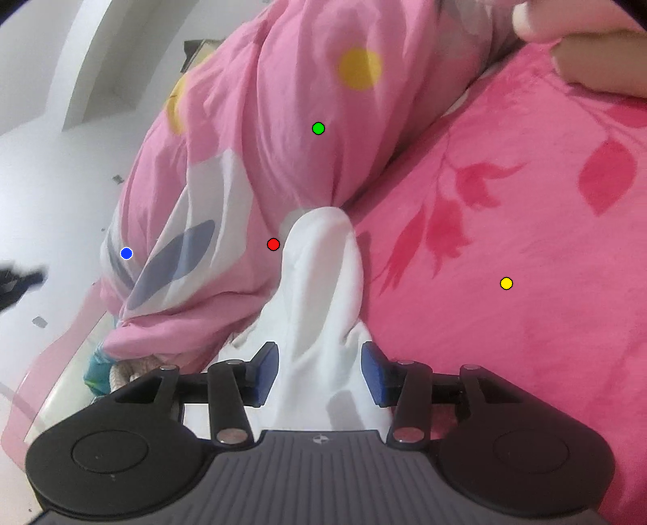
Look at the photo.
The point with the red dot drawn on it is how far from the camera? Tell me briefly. 15.1 inches from the camera.
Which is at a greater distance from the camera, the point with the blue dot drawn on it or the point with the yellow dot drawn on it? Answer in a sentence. The point with the blue dot drawn on it.
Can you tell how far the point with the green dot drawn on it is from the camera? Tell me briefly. 11.3 inches or so.
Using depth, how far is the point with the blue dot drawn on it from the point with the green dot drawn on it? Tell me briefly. Looks like 15.6 inches.
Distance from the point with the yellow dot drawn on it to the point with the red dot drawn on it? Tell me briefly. 11.8 inches
